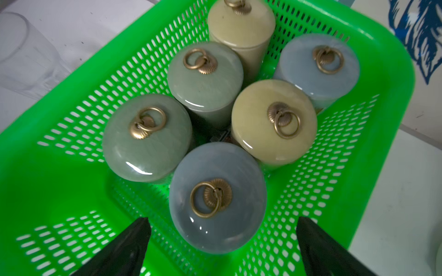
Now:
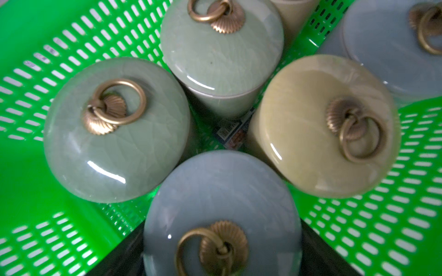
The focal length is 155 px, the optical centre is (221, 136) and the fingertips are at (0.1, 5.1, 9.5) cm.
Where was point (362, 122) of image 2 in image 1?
[287, 115]
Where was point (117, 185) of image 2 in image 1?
[152, 168]
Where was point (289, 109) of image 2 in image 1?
[247, 113]
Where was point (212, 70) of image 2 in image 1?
[200, 95]
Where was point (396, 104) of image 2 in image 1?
[311, 103]
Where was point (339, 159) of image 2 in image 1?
[277, 138]
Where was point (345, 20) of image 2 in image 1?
[280, 57]
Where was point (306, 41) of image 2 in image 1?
[270, 67]
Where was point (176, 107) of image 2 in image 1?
[183, 119]
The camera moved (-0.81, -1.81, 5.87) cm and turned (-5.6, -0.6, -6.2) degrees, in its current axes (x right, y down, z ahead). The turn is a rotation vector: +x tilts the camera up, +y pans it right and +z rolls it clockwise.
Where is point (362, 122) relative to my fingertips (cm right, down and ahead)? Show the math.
In image 1: (287, 115)
Lens distortion: small
Corrected for the turn = (287, 115) rotated by (5.6, 0.6, 6.2) degrees = (293, 107)
Shift in x = 293 − 362 = -69 px
Pixels from centre = 293 − 221 = 72 px
Depth = (focal length × move right − pixels from centre × move ahead) ÷ shift = (155 × (-0.81) − 72 × 5.87) ÷ (-69) = (-125.55 − 422.64) ÷ (-69) = -548.19 ÷ (-69) = 7.9 cm
Right of the camera = (x − centre x) × depth ÷ focal length = (362 − 221) × 7.9 ÷ 155 = 7.2 cm
Down from the camera = (y − centre y) × depth ÷ focal length = (122 − 136) × 7.9 ÷ 155 = -0.7 cm
From the fingertips = (right, down, depth) − fingertips = (7.2, -0.7, 7.9) − (0.1, 5.1, 9.5) = (7.1, -5.8, -1.6) cm
Would closing now pinch that exact spot? no
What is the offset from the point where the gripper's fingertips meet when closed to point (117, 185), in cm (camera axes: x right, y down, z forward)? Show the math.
In image 1: (152, 168)
Lens distortion: small
Corrected for the turn = (152, 168) rotated by (5.6, 0.6, 6.2) degrees = (153, 145)
Shift in y = 145 − 185 = -40 px
Pixels from centre = 145 − 136 = 9 px
Depth = (focal length × move down − pixels from centre × move ahead) ÷ shift = (155 × (-1.81) − 9 × 5.87) ÷ (-40) = (-280.55 − 52.83) ÷ (-40) = -333.38 ÷ (-40) = 8.3 cm
Right of the camera = (x − centre x) × depth ÷ focal length = (117 − 221) × 8.3 ÷ 155 = -5.6 cm
Down from the camera = (y − centre y) × depth ÷ focal length = (185 − 136) × 8.3 ÷ 155 = 2.6 cm
From the fingertips = (right, down, depth) − fingertips = (-5.6, 2.6, 8.3) − (0.1, 5.1, 9.5) = (-5.7, -2.5, -1.2) cm
Would closing now pinch that exact spot? no
